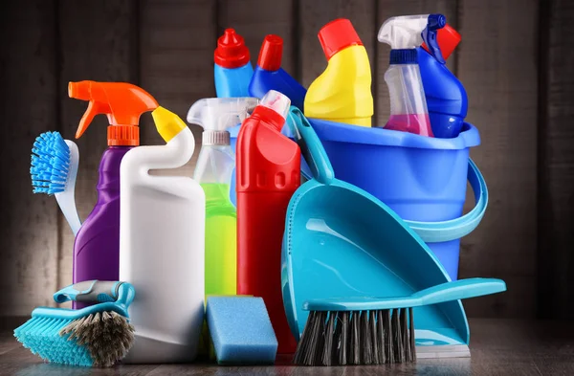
[request] Give me the depth of the surface at (x=343, y=306). Answer in cm.
[reply] 136 cm
[request] Give me the depth of the red detergent bottle near (x=265, y=207). Answer in cm.
[reply] 148 cm
[request] Give me the depth of the scrub brush with black bristles near (x=375, y=324). Answer in cm.
[reply] 138 cm
[request] Give me the depth of the blue plastic bucket near (x=409, y=179). Answer in cm.
[reply] 157 cm
[request] Give me the depth of the turquoise dustpan. Answer in cm.
[reply] 152 cm
[request] Give me the depth of the purple spray bottle near (x=108, y=185). Answer in cm.
[reply] 147 cm
[request] 300 cm: is the white detergent bottle near (x=164, y=245) farther than that from the camera?
[reply] no
[request] How far off is the surface at (x=415, y=95) from whoever took this picture? Answer in cm.
[reply] 159 cm
